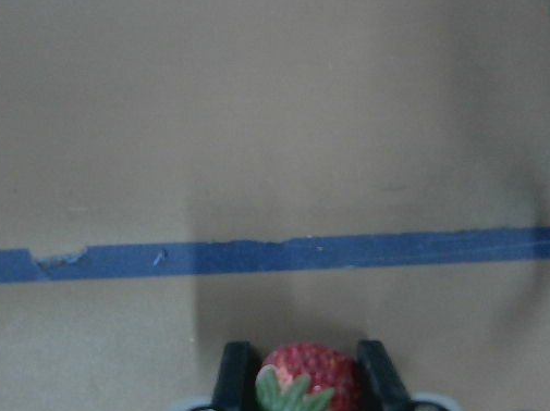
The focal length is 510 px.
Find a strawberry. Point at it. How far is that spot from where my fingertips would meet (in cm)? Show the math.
Where the fingertips would meet: at (302, 372), depth ≈ 16.0 cm
Strawberry: at (307, 384), depth ≈ 13.5 cm
Ahead = object depth - fingertip depth = 13.5 - 16.0 = -2.5 cm
Right of the fingertips ≈ -0.1 cm
Down from the fingertips ≈ -0.6 cm
Distance = sqrt(ahead^2 + right^2 + down^2) = sqrt((-2.5)^2 + (-0.1)^2 + (-0.6)^2) = 2.6 cm
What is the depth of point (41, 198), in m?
0.144
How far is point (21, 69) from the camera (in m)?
0.141
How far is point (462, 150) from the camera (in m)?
0.149
